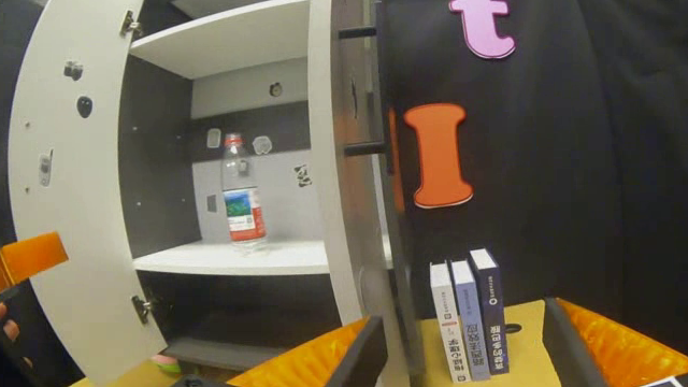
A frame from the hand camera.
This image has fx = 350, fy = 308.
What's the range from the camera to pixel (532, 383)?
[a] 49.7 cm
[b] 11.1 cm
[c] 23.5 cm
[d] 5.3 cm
[a]
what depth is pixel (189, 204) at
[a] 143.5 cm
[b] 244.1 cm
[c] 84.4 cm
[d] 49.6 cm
[c]
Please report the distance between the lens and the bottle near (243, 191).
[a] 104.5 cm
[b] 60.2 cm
[b]
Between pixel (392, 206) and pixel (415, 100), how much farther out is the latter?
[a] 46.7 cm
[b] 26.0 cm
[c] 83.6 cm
[a]
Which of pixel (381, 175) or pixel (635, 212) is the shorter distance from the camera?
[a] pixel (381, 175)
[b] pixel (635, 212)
[a]
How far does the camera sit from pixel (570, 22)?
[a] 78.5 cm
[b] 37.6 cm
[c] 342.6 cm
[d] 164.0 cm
[a]
